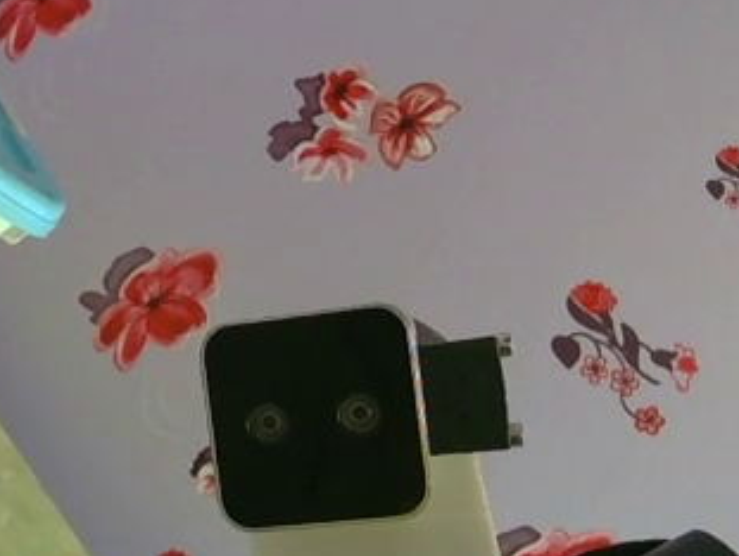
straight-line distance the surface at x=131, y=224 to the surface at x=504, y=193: 291 mm
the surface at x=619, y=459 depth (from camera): 689 mm
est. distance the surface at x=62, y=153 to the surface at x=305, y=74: 209 mm
